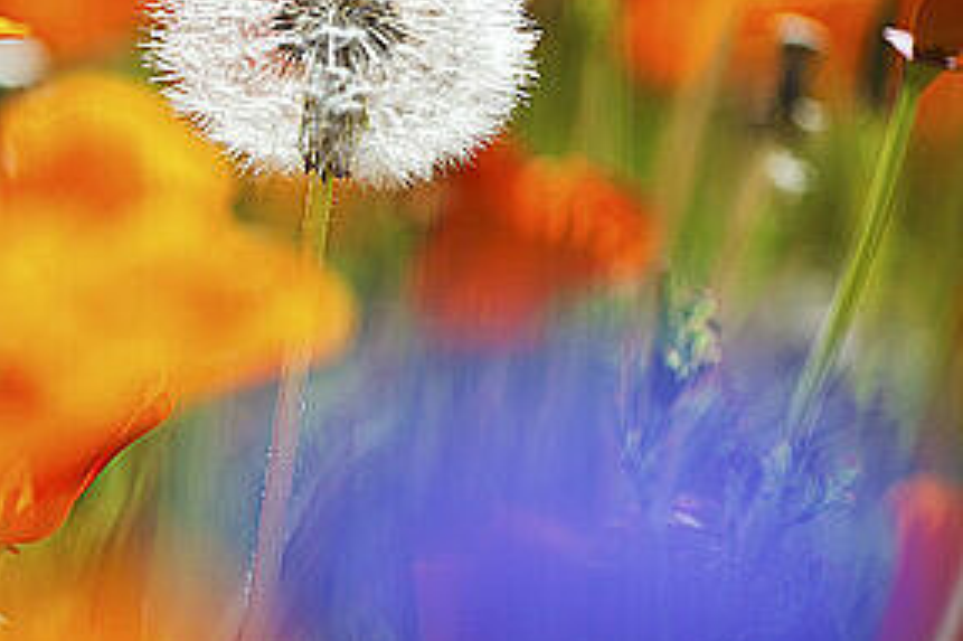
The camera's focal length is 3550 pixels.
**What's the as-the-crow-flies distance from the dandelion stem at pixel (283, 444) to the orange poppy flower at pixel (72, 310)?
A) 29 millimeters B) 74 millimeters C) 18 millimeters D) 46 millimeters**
A)

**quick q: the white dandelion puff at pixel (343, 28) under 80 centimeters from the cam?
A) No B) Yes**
B)

